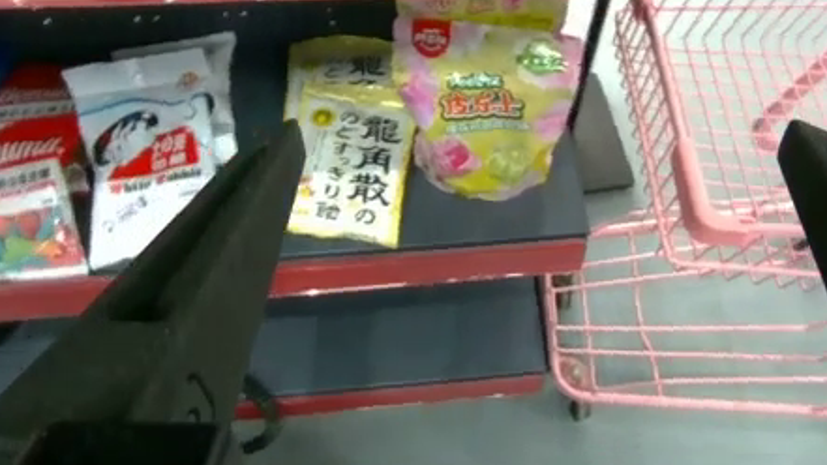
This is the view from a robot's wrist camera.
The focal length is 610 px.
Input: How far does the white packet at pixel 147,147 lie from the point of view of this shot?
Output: Its depth is about 25.1 inches.
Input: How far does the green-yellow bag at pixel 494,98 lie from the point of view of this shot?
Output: Its depth is about 22.7 inches.
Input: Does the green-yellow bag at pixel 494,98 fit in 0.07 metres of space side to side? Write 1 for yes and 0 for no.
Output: 0
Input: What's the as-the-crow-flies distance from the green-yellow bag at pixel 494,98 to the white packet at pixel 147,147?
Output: I'd say 14.5 inches.
